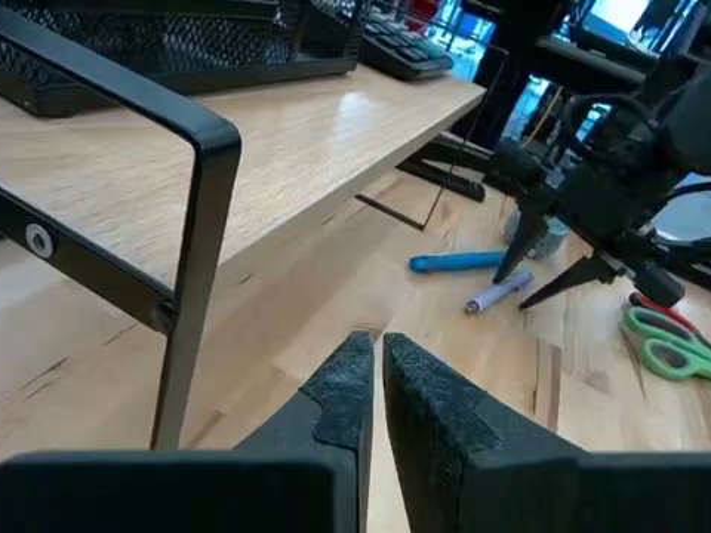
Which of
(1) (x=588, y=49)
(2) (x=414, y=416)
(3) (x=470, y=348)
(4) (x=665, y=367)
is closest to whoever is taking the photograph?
(2) (x=414, y=416)

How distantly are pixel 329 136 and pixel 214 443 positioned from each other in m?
0.153

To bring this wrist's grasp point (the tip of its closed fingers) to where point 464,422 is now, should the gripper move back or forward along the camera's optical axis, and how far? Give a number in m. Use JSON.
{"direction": "back", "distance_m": 0.045}

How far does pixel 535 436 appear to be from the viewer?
6.2cm

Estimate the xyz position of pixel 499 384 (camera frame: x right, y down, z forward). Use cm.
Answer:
(10.1, 8.2, 33.8)

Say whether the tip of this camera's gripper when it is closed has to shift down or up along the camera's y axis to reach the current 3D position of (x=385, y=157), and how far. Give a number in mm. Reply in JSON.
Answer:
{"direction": "up", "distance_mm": 68}

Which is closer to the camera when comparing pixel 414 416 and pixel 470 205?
pixel 414 416

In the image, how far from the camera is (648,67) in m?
0.866

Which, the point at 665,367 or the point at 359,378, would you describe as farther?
the point at 665,367

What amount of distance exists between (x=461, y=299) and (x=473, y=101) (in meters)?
0.160

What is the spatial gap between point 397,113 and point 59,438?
0.232m

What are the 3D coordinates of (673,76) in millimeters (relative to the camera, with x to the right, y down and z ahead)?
(230, -138, 355)

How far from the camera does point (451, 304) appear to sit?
40.1 cm

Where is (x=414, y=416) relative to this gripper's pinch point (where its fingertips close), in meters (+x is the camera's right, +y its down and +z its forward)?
(0.004, 0.004, -0.032)

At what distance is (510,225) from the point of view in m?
0.541

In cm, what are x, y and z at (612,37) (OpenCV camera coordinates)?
(47.3, -42.1, 89.9)

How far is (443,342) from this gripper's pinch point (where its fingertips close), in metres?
0.254

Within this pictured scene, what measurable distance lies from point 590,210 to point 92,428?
35.3 centimetres

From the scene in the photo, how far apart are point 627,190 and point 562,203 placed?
4.7cm

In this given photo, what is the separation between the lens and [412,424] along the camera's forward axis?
79 mm

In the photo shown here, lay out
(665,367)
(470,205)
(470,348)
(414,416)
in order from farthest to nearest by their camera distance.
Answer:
(470,205) > (665,367) > (470,348) > (414,416)

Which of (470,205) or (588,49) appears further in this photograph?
(588,49)

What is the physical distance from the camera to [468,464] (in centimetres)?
5.7

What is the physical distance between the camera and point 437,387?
0.076 m

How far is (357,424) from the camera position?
0.064 m

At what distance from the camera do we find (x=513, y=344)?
38.3 centimetres

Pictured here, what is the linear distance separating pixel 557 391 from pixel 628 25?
950 millimetres
